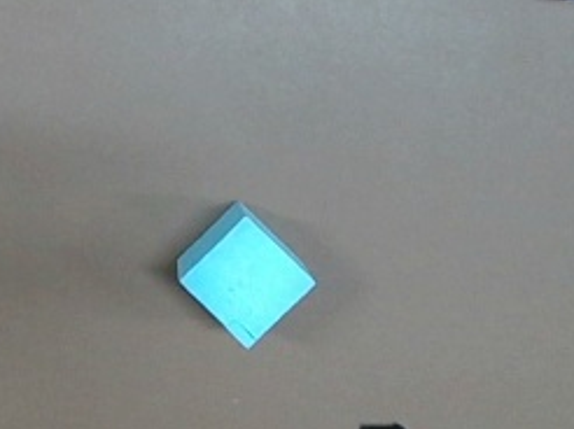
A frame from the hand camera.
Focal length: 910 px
<question>camera to the light blue block at [239, 271] distance pls
Answer in cm. Just the number.</question>
<answer>55.5</answer>
<question>How wide is the light blue block at [239, 271] from the gripper's point of view? Answer in cm. Just the number.</question>
<answer>7.0</answer>
